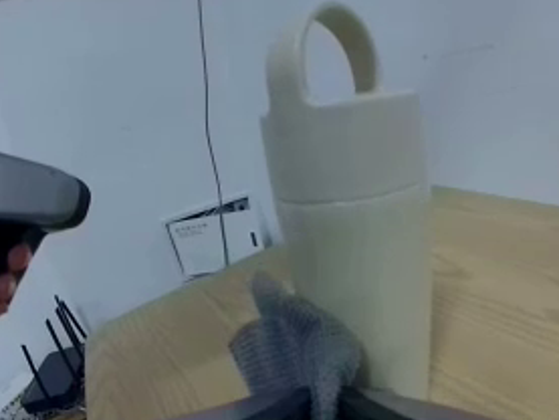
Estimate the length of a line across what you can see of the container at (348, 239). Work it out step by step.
Real span ≈ 5.2 cm
Edges: (277, 211), (431, 193)
Span in pixels = √((431 - 277)² + (211 - 193)²) = 155 px
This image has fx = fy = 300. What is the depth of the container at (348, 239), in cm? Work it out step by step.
Distance from the camera = focal length × real span / span in pixels = 300 × 5.2 / 155 = 10.1 cm
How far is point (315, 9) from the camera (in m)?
0.09
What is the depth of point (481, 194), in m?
0.49
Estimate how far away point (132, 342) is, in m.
0.28
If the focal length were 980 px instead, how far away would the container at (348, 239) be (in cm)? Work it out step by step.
Distance from the camera = focal length × real span / span in pixels = 980 × 5.2 / 155 = 32.9 cm
